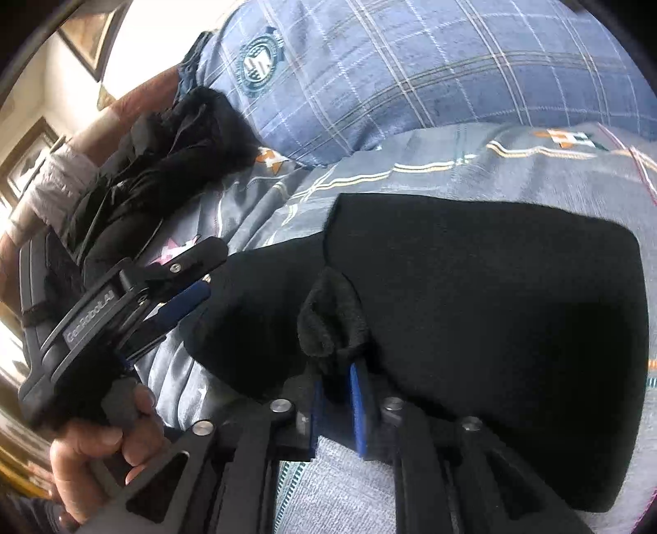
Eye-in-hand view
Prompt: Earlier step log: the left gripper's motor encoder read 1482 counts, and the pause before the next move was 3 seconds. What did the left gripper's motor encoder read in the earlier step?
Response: It read 1482 counts.

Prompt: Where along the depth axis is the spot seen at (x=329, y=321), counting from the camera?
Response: 131 millimetres

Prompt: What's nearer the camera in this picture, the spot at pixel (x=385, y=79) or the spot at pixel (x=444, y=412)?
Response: the spot at pixel (x=444, y=412)

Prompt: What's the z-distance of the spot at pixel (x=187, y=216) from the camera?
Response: 372 millimetres

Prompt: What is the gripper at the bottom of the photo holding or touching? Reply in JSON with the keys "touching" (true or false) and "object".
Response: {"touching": true, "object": "black cloth"}

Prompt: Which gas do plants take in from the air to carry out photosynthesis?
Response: Plants take in carbon dioxide for photosynthesis.

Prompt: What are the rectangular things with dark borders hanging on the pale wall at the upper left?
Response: They are framed pictures.

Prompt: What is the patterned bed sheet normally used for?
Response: It is used to cover a mattress so that someone can sleep or lie on it.

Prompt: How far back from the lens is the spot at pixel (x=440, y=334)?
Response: 99 millimetres

